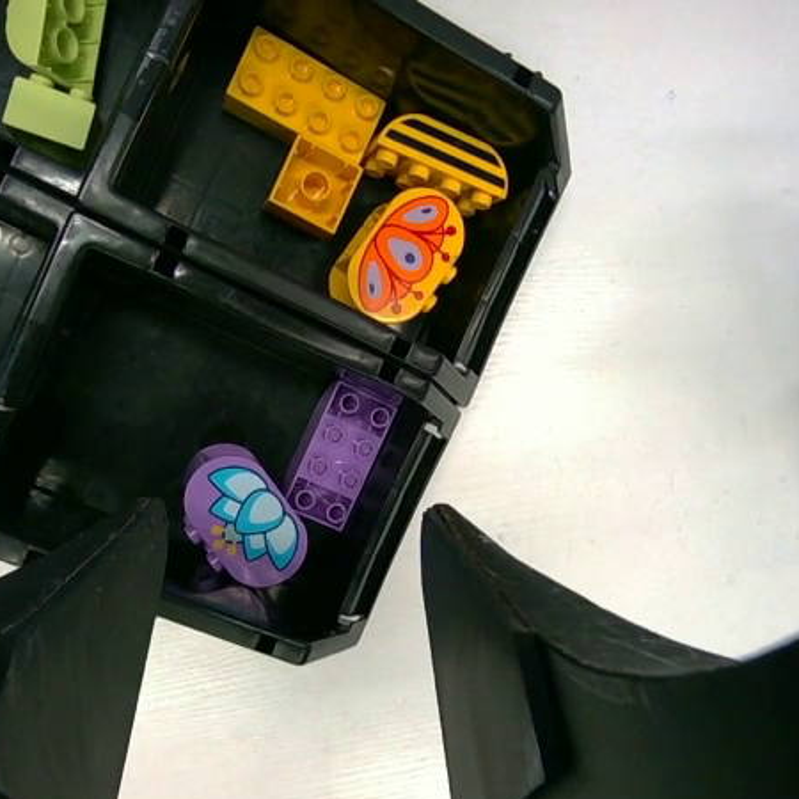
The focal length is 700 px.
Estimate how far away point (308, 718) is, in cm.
35.0
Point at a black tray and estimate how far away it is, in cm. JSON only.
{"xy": [547, 134], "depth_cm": 27.7}
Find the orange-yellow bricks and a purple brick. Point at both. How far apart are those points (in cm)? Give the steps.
Orange-yellow bricks: at (295, 126), depth: about 29.3 cm
Purple brick: at (350, 453), depth: about 31.7 cm
Offset in the image plane: about 14.1 cm
Depth offset = 31.7 - 29.3 = 2.4 cm
Straight-line distance = sqrt(offset in the image plane^2 + depth offset^2) = sqrt(14.1^2 + 2.4^2) = 14.3 cm
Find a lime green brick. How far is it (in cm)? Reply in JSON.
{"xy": [55, 63], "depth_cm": 27.5}
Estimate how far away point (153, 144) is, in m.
0.261
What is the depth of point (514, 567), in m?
0.105
